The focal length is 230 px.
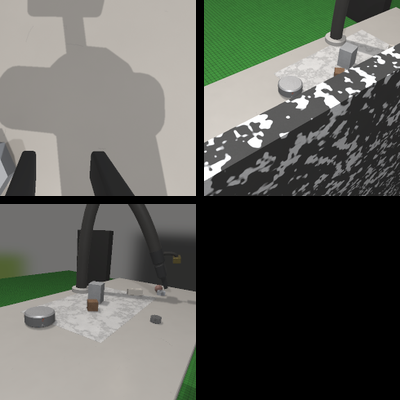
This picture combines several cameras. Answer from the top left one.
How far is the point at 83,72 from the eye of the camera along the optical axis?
6.75 inches

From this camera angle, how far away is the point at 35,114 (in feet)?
0.546

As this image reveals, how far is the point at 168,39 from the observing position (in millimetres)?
177

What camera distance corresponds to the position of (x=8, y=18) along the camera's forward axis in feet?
0.564

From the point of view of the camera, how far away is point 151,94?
173 mm

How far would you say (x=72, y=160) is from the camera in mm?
165

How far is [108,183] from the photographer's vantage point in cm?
9.0

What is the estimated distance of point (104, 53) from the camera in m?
0.174
